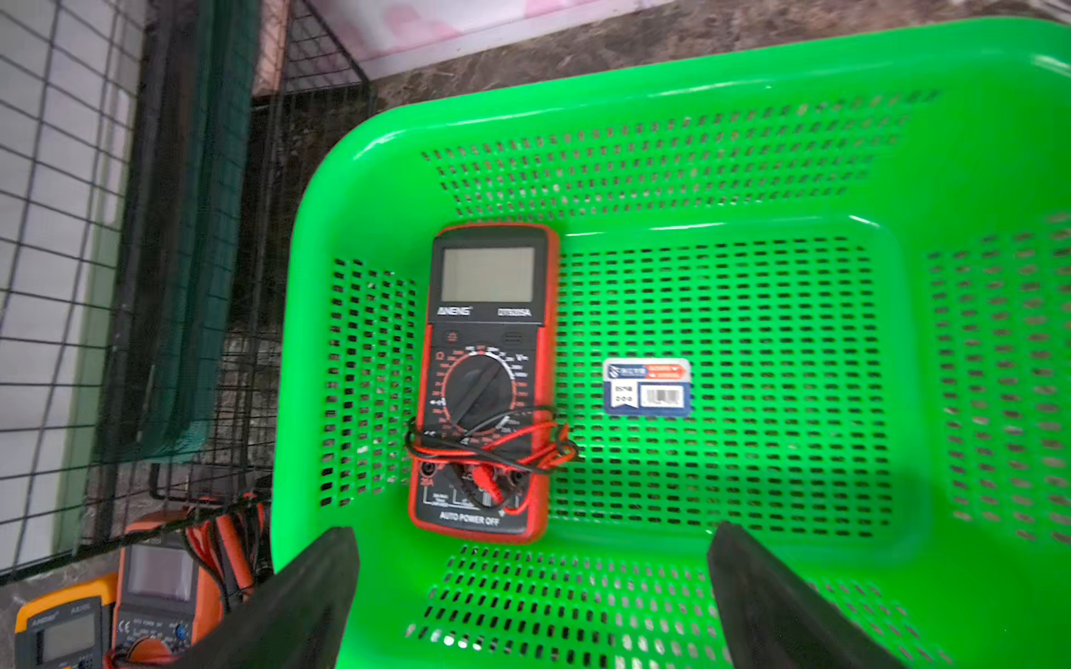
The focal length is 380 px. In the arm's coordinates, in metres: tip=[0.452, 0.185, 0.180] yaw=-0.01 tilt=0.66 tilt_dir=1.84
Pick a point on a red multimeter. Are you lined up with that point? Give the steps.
Red multimeter: at (488, 382)
Where the gripper would land if it went straight down: (583, 460)
Gap right in the image ≈ -0.053 m
Gap up in the image ≈ 0.045 m
Image right, in the arm's axes = (cos(yaw), sin(yaw)) = (cos(-0.01), sin(-0.01)) = (1.000, -0.010)
Image up, in the arm's axes = (-sin(yaw), cos(yaw)) = (0.010, 1.000)
Move = gap right · image right + gap up · image up = -0.053 · (1.000, -0.010) + 0.045 · (0.010, 1.000) = (-0.053, 0.046) m
Target = tip + move = (0.452, 0.185) + (-0.053, 0.046) = (0.399, 0.231) m
Distance to move = √((-0.053)² + 0.046²) = 0.070 m
Lined up (within 0.02 m)? 0.070 ≥ 0.02, so no
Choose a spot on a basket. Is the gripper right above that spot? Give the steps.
Basket: at (781, 405)
Where the gripper would land if it went straight down: (583, 460)
Gap right in the image ≈ 0.122 m
Gap up in the image ≈ 0.035 m
Image right, in the arm's axes = (cos(yaw), sin(yaw)) = (cos(-0.01), sin(-0.01)) = (1.000, -0.010)
Image up, in the arm's axes = (-sin(yaw), cos(yaw)) = (0.010, 1.000)
Move = gap right · image right + gap up · image up = 0.122 · (1.000, -0.010) + 0.035 · (0.010, 1.000) = (0.122, 0.034) m
Target = tip + move = (0.452, 0.185) + (0.122, 0.034) = (0.574, 0.219) m
Distance to move = √(0.122² + 0.034²) = 0.127 m
Lined up (within 0.02 m)? 0.127 ≥ 0.02, so no
